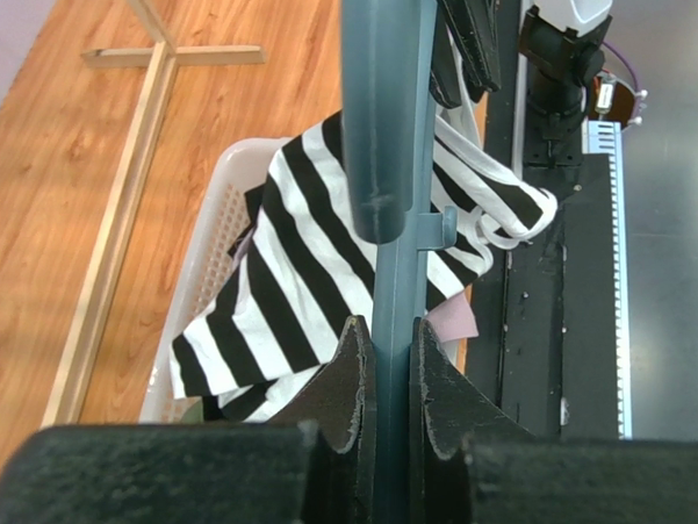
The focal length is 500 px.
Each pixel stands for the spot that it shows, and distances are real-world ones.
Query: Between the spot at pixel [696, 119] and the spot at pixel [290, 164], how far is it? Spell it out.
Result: Five hundred twenty millimetres.
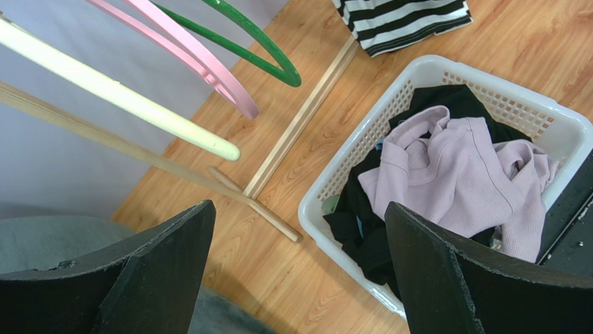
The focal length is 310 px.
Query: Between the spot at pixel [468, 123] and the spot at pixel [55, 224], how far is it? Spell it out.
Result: Six hundred fifty millimetres.
